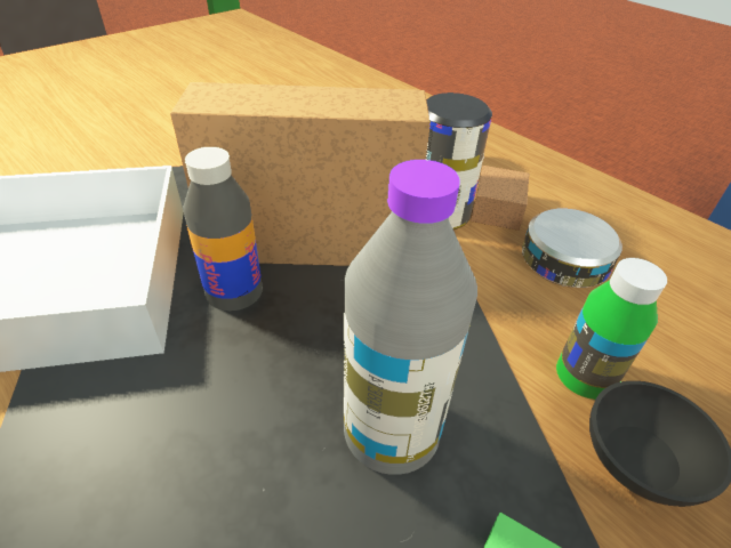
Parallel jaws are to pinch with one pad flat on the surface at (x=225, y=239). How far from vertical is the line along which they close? 90 deg.
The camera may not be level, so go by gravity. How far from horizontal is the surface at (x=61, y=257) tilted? 0 deg.
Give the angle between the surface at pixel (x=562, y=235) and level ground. 0 deg.
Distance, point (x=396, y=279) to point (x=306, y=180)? 211 mm.
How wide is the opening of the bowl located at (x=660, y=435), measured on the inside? 78 mm.
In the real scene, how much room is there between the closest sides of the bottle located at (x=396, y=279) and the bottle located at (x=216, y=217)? 131 mm.
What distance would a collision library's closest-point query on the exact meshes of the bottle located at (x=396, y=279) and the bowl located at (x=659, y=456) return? 93 mm.
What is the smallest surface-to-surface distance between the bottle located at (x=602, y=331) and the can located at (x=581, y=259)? 73 mm.
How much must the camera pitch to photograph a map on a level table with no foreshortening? 47 deg.
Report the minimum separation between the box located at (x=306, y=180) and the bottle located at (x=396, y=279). 134 mm.
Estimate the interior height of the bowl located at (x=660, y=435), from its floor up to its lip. 28 mm.
